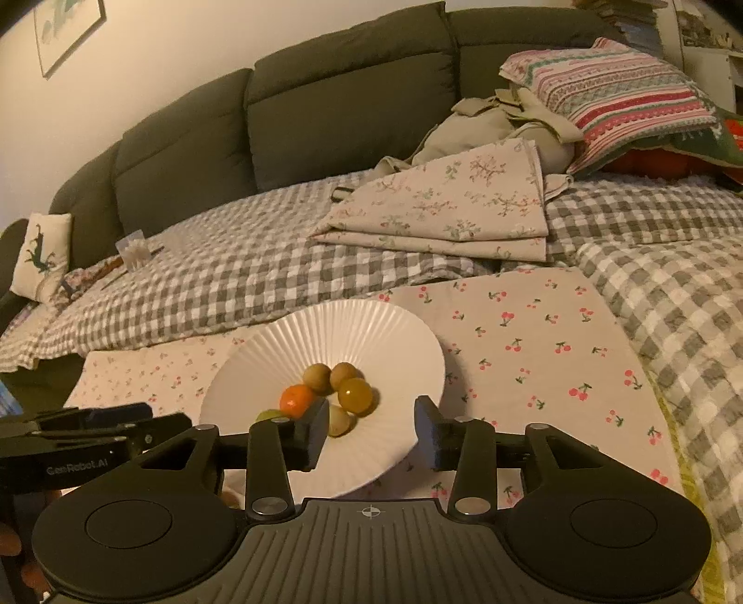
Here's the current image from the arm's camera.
### If the fingers spread to 60 mm, is the yellow fruit located at (x=354, y=393) too wide for them? Answer yes or no.
No

### Considering the location of the white ribbed plate located at (x=395, y=351), what displacement along the camera's left/right, up/down and forward/back would the yellow fruit located at (x=354, y=393) need to reach it?
Right by 34 mm; up by 30 mm; forward by 32 mm

